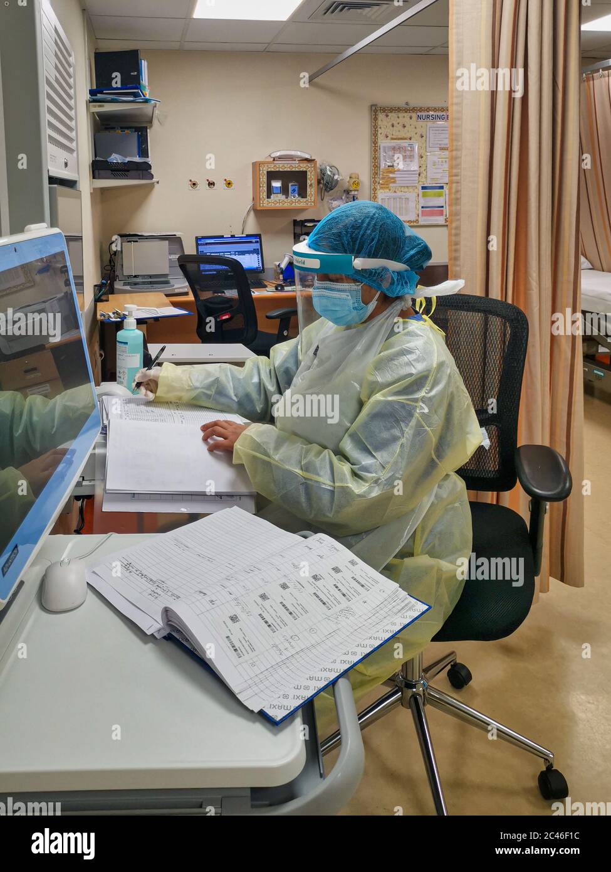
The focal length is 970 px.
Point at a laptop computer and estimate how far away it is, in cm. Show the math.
Pixel: (236, 251)
Opposite edges: (195, 243), (264, 266)
Apparent size = √((264 - 195)² + (266 - 243)²) = 73 px
True size ≈ 35.8 cm
Distance = focal length × true size / apparent size = 970 × 35.8 / 73 = 475.7 cm
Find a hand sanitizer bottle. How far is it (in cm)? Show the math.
Pixel: (129, 350)
Opposite edges: (127, 388), (131, 305)
Apparent size = √((131 - 127)² + (388 - 305)²) = 83 px
True size ≈ 20.0 cm
Distance = focal length × true size / apparent size = 970 × 20.0 / 83 = 233.7 cm
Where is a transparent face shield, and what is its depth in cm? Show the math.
Pixel: (345, 274)
Opposite edges: (294, 275), (464, 283)
Apparent size = √((464 - 294)² + (283 - 275)²) = 170 px
True size ≈ 32.1 cm
Distance = focal length × true size / apparent size = 970 × 32.1 / 170 = 183.2 cm
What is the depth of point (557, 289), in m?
2.541
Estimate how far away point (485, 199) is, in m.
2.448
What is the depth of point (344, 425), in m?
1.817
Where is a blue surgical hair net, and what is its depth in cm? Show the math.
Pixel: (373, 243)
Opposite edges: (324, 217), (421, 268)
Apparent size = √((421 - 324)² + (268 - 217)²) = 110 px
True size ≈ 21.0 cm
Distance = focal length × true size / apparent size = 970 × 21.0 / 110 = 185.2 cm
